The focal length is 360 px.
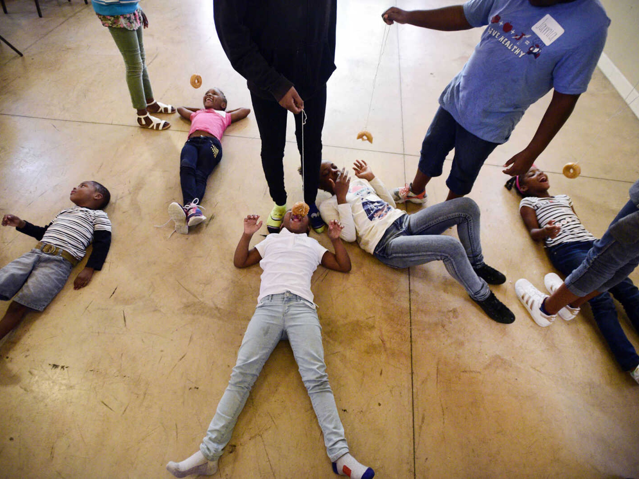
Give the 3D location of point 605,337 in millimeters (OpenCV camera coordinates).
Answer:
(1443, 494, 1799)

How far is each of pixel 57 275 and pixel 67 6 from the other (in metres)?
4.01

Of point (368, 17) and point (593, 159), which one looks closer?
point (593, 159)

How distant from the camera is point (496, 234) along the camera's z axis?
2270 millimetres

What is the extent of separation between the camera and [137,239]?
212 cm

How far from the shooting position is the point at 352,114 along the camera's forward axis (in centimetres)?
302

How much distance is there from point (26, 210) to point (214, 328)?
4.90 ft

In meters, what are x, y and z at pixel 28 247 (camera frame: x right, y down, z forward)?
(-1.66, 0.05, 2.04)

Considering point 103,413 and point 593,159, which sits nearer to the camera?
point 103,413

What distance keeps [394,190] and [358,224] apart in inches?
21.3

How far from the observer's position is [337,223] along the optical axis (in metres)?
1.89

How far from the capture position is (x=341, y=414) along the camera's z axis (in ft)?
5.10

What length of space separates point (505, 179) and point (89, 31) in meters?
4.30

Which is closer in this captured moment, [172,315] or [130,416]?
[130,416]

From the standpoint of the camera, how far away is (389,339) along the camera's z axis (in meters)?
1.77

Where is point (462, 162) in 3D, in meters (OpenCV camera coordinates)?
(0.75, -0.40, 1.87)

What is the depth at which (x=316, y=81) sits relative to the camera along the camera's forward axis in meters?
1.54

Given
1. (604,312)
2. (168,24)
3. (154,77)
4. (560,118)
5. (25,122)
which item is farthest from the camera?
(168,24)

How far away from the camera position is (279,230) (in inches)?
85.9

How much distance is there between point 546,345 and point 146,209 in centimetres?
240

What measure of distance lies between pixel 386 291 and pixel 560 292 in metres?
0.82

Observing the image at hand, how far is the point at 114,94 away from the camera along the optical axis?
10.0 feet

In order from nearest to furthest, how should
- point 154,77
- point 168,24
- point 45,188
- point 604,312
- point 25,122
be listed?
point 604,312, point 45,188, point 25,122, point 154,77, point 168,24
